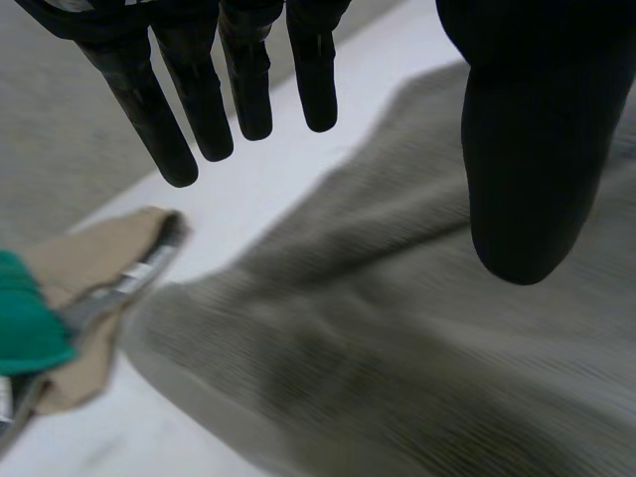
Between the surface at column 170, row 388 and the surface at column 249, row 439, which is nearer the lens? Answer in a sentence.
The surface at column 249, row 439 sits closer.
Depth to the surface at column 75, row 337, please. In centimeters, please. Round it. Answer in a sentence.
The camera is 33 cm from the surface at column 75, row 337.
Distance of the surface at column 281, row 110 from the lens, in centimeters? Round it. Tell me briefly.
Estimated at 64 cm.
Work out how far the surface at column 97, row 129 is from the camera's viewpoint. In centimeters, please. Round it. Tell me briefly.
About 67 cm.
